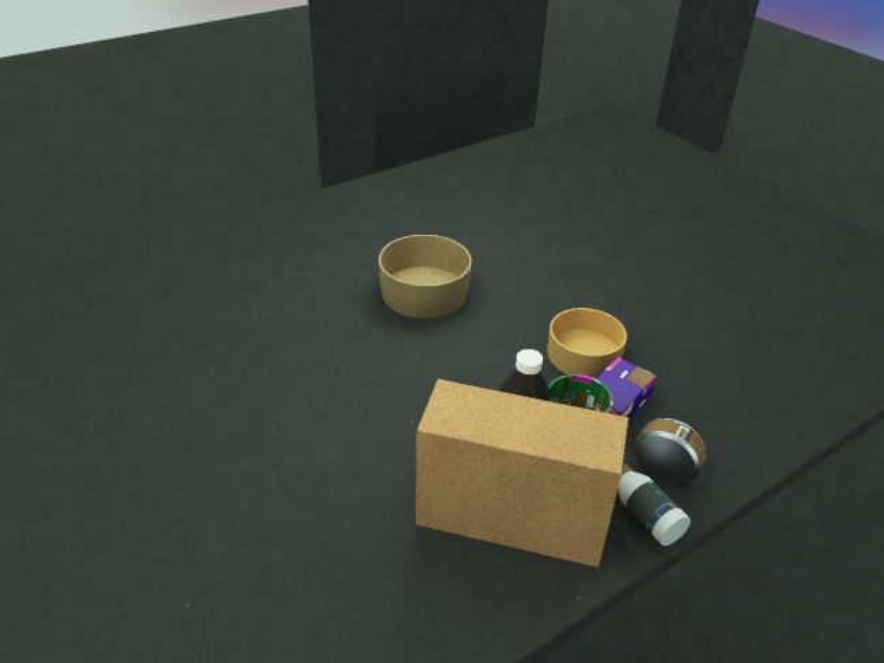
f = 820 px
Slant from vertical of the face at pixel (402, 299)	4 deg
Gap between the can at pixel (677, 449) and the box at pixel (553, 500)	78 mm
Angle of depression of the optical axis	39 deg
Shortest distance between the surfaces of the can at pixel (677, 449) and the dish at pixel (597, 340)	153 mm
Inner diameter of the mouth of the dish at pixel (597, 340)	108 mm
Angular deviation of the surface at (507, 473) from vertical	0 deg
